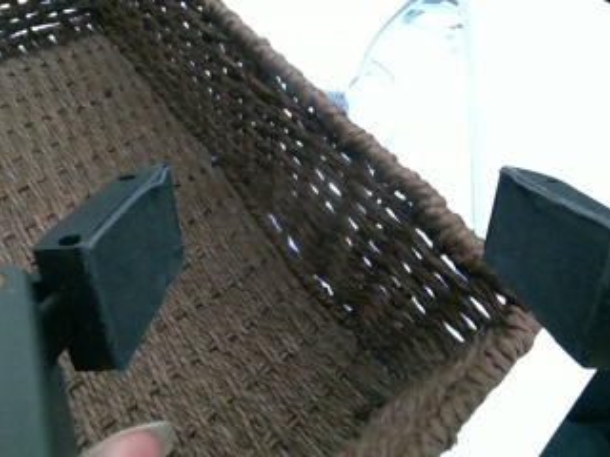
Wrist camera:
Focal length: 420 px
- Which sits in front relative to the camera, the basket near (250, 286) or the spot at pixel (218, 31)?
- Going with the spot at pixel (218, 31).
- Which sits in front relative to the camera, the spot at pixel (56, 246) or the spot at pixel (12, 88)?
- Going with the spot at pixel (56, 246).
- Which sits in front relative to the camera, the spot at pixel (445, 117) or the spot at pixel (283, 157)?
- Going with the spot at pixel (283, 157).
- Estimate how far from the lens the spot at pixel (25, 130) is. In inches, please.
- I'd say 11.0 in.
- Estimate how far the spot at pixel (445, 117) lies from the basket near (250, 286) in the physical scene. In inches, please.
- Around 8.9 in, point to point.
